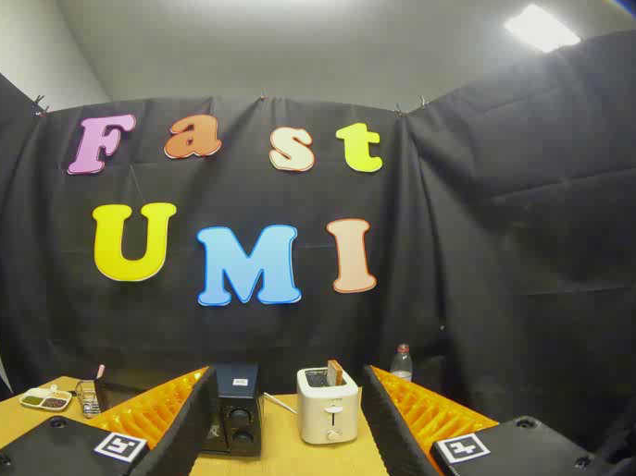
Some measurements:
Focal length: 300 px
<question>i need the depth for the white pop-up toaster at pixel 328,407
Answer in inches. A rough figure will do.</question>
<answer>20</answer>
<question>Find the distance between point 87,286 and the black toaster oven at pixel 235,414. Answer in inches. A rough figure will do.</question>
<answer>31</answer>
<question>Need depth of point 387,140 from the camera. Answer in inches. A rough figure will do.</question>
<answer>51</answer>
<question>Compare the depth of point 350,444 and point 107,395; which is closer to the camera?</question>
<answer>point 107,395</answer>
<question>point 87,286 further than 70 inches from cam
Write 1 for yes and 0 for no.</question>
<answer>0</answer>
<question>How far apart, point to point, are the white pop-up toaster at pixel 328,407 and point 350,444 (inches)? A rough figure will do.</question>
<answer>5</answer>
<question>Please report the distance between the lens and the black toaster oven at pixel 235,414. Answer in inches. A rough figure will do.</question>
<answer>17</answer>
